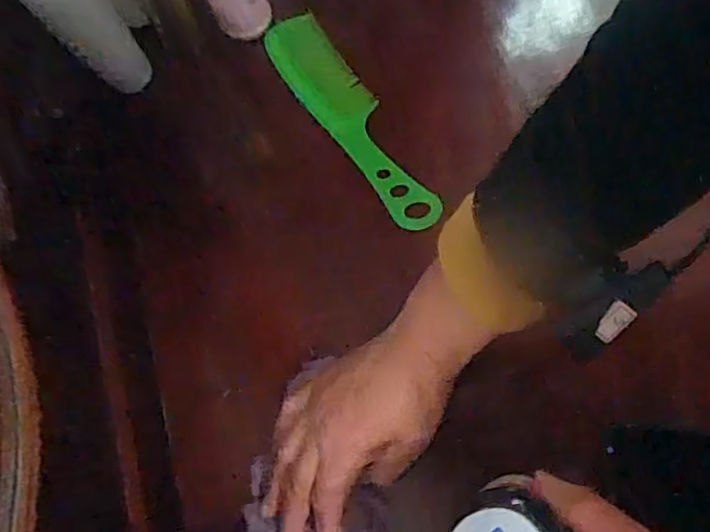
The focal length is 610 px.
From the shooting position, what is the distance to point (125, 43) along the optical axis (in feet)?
1.70

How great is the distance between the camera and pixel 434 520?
0.43m

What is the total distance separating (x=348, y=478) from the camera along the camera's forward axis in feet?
1.19

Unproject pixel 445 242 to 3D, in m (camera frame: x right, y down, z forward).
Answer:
(0.057, -0.014, 0.366)

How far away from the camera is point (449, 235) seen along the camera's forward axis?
365 millimetres

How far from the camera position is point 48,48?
1.597ft

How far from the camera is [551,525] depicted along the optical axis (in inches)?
10.75

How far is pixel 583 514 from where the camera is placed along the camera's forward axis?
10.69 inches

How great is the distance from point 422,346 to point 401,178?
171mm

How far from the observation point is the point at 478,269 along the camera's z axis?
36.2 cm

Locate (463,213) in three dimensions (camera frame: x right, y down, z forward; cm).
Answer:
(6.8, -3.1, 36.4)

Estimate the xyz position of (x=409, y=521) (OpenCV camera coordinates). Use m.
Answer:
(0.040, 0.181, 0.417)

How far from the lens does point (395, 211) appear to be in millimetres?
481
